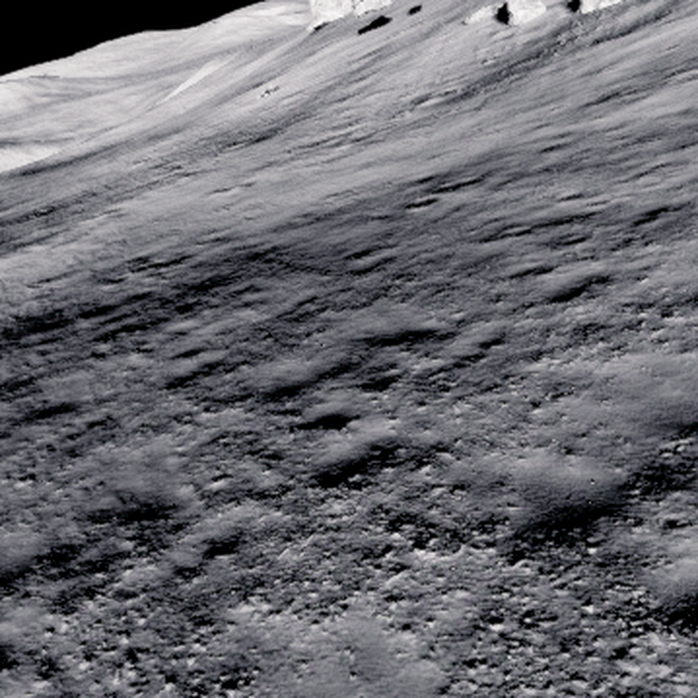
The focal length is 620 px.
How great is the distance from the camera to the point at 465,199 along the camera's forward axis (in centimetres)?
1370

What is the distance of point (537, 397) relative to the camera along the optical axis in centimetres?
695

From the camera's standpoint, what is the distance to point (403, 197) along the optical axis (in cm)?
1539

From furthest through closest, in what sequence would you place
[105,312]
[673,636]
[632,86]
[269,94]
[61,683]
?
[269,94], [632,86], [105,312], [61,683], [673,636]

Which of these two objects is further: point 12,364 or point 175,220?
point 175,220

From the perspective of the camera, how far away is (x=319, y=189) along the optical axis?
753 inches

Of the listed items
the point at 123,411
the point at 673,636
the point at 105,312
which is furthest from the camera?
the point at 105,312

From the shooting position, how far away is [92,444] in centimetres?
876

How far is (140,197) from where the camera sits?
29704 mm

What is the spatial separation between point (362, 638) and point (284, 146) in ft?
87.1

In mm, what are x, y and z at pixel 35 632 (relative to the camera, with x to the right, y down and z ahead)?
(-2898, 2569, 5803)

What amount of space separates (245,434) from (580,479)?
385cm

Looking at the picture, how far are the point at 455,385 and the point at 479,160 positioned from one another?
10.1 metres

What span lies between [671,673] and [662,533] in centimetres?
110

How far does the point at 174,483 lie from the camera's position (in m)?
7.35

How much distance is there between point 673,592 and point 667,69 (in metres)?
16.2

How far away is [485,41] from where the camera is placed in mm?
30353

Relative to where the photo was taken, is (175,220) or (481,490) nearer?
(481,490)

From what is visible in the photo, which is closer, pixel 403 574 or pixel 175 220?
pixel 403 574

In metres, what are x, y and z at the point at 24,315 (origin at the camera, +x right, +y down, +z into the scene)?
(-9.18, -0.94, 16.57)

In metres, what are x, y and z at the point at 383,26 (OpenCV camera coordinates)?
(2.85, -26.89, 49.22)

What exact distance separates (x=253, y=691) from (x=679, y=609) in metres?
2.91

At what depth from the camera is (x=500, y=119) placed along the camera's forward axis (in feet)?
61.5
